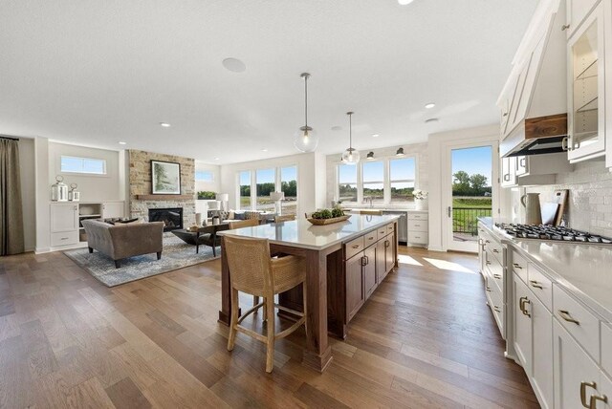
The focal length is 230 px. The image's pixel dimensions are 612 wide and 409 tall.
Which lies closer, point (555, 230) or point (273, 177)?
point (555, 230)

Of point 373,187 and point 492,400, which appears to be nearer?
point 492,400

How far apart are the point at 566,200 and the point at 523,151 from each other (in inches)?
26.1

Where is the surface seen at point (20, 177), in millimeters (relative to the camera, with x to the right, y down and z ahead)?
(-6320, -603, 5047)

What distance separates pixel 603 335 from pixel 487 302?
2126mm

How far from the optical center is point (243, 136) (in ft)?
16.7

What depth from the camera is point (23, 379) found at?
1.51 meters

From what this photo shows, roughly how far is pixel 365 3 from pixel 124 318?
346 cm

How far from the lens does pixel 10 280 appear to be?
3.33 metres

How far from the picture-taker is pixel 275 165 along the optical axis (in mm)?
7984

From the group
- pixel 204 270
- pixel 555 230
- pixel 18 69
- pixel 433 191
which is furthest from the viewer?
pixel 433 191

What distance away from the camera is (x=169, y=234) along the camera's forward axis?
688 cm

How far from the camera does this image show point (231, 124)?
4305 millimetres

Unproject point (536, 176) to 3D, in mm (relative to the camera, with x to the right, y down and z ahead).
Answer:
(2495, -305, 2463)

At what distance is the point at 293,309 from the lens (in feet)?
7.39

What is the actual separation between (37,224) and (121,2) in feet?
19.6

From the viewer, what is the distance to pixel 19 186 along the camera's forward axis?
16.4 feet

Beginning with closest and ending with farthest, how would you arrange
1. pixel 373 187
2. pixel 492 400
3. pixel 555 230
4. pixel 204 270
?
pixel 492 400
pixel 555 230
pixel 204 270
pixel 373 187

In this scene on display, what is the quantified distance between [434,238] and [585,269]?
14.2 feet

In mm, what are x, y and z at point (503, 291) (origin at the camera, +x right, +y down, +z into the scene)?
(1477, 655, 1705)

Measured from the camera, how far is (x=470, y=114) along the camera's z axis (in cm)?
379

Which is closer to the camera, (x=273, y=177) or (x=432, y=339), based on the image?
(x=432, y=339)

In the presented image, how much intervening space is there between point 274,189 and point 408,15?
673cm
